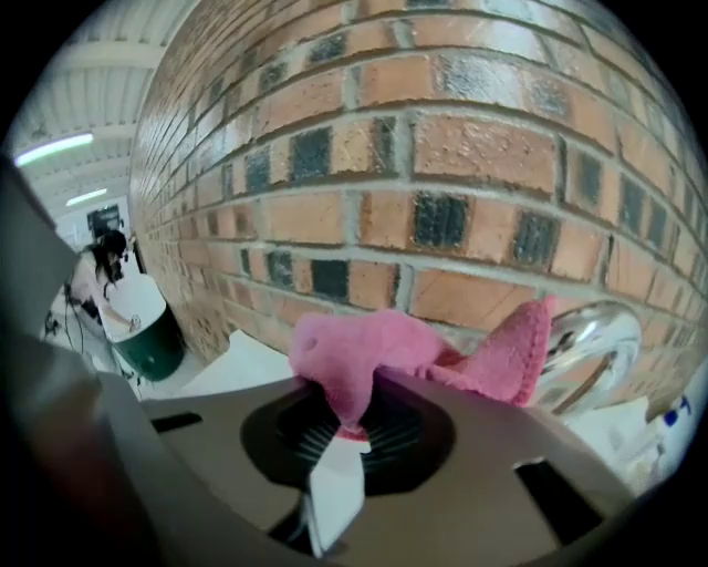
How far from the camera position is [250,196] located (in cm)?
17.7

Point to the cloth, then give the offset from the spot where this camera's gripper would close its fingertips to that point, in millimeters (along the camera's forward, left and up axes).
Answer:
[382, 350], offset (-13, -24, 12)

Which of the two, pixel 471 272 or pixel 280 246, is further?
pixel 280 246

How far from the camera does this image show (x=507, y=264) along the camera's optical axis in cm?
10.3

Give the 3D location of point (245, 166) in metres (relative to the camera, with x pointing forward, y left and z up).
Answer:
(0.164, 0.135, 0.144)

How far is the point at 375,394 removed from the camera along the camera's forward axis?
84 millimetres

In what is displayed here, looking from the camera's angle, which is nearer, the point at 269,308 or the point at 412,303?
the point at 412,303

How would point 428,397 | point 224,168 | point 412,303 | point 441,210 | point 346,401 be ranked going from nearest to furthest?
1. point 428,397
2. point 346,401
3. point 441,210
4. point 412,303
5. point 224,168

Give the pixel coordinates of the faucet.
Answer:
[586,338]

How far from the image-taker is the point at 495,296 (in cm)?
11.5

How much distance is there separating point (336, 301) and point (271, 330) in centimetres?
16.4

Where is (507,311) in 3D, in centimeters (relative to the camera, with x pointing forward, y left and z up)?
(11.4, -13.6, -2.7)

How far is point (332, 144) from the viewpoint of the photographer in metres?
0.120

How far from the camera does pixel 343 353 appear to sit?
8.5cm

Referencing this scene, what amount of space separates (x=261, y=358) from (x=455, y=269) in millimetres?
348

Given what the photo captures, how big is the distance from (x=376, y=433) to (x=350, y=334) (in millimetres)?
67

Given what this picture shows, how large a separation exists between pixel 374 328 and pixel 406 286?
63mm

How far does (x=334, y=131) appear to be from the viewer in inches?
4.50

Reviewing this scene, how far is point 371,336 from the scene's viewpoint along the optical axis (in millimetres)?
95
